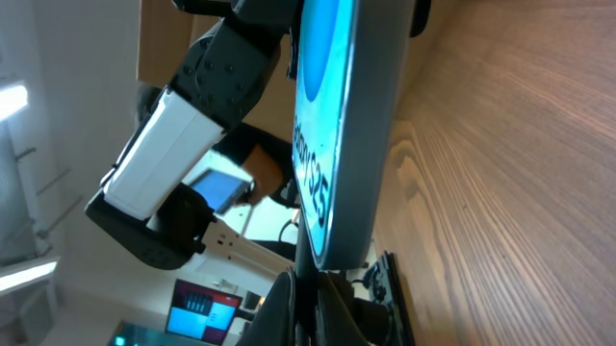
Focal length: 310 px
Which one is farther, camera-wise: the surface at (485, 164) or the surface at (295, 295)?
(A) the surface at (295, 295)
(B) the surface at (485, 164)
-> B
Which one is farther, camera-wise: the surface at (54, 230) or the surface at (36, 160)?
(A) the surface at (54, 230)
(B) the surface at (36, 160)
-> A
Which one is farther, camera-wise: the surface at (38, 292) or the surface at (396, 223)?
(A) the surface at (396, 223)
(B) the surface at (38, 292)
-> B
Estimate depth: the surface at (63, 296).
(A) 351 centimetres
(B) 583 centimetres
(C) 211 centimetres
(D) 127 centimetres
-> A
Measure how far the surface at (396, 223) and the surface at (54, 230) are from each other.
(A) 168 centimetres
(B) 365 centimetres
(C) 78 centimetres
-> B
